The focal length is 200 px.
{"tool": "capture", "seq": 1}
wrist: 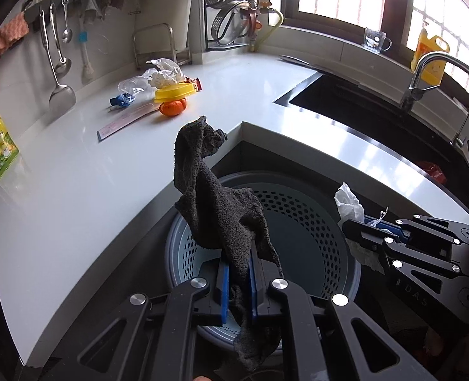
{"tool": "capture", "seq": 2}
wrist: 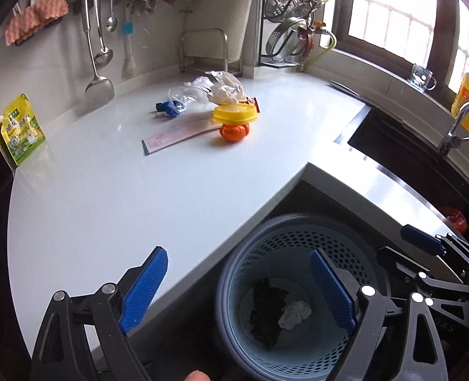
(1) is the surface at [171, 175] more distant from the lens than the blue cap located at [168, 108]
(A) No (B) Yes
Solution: A
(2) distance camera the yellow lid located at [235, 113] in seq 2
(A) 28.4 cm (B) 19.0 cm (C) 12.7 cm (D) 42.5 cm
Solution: A
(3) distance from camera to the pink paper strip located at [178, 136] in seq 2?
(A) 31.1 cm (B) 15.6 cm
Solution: A
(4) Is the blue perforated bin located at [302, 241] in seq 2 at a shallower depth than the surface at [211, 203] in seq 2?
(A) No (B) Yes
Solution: A
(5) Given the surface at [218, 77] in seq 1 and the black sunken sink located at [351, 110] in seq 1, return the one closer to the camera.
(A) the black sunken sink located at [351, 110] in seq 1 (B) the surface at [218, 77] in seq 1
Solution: B
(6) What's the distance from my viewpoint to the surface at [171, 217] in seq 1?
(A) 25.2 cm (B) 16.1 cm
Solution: A
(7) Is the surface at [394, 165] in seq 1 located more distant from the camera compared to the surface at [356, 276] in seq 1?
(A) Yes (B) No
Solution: A
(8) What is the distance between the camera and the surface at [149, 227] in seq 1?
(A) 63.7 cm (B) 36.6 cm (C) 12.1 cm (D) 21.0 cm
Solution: D
